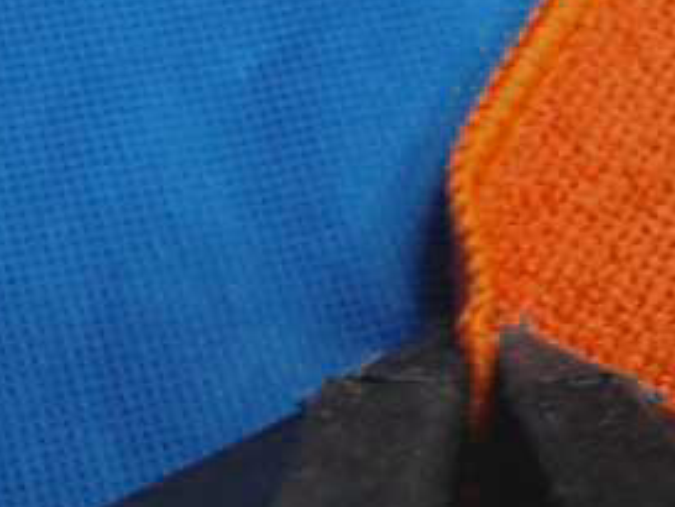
[request] What's the z-distance of the surface at (152, 416) from the camera?
Options: 32 cm | 16 cm
[reply] 16 cm
[request] Distance of the surface at (179, 137) from the lens?
Options: 26 cm | 17 cm
[reply] 17 cm
[request] Less than 40 cm between the lens and the surface at (297, 231)?
Options: Yes | No
[reply] Yes
[request] Report the depth value at the surface at (322, 196).
Options: 9 cm | 29 cm | 17 cm
[reply] 17 cm
[request] Need depth of the surface at (85, 322) from the camera.
Options: 16 cm | 9 cm
[reply] 16 cm
[request] Is the surface at (384, 468) or the surface at (176, 359) the nearer one?
Options: the surface at (384, 468) | the surface at (176, 359)
[reply] the surface at (384, 468)
